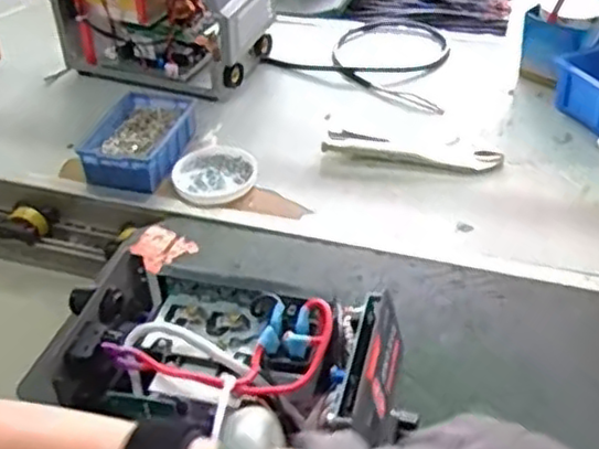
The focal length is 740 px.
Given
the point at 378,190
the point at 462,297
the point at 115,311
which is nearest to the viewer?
the point at 115,311

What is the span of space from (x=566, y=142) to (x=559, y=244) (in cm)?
19.8

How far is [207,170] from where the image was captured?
91.4cm

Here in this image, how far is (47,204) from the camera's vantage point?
928 millimetres

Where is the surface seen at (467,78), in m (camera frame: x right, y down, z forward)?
(0.245, -0.214, 1.065)

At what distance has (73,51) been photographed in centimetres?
109.4

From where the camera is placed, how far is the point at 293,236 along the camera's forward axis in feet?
2.69

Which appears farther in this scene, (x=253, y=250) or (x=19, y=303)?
(x=19, y=303)

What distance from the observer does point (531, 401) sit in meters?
0.64

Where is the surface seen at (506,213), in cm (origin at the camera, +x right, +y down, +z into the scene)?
(22.9, -1.4, 82.6)

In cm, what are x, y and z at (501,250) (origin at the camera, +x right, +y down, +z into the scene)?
(21.2, 2.5, 79.0)

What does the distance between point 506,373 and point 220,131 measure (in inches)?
19.10

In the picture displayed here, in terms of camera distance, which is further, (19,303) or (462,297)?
(19,303)

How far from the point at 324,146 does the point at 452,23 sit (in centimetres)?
57.0

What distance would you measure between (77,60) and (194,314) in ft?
2.29

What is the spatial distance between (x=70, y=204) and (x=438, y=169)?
0.45 m

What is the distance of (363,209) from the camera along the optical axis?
84.7 centimetres

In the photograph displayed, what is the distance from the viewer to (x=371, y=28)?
120.8 cm

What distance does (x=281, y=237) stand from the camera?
2.681 ft

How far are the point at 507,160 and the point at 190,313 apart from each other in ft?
1.68

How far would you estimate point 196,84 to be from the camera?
3.527 ft

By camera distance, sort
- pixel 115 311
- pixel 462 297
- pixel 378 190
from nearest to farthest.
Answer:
1. pixel 115 311
2. pixel 462 297
3. pixel 378 190

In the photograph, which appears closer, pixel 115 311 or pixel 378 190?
pixel 115 311
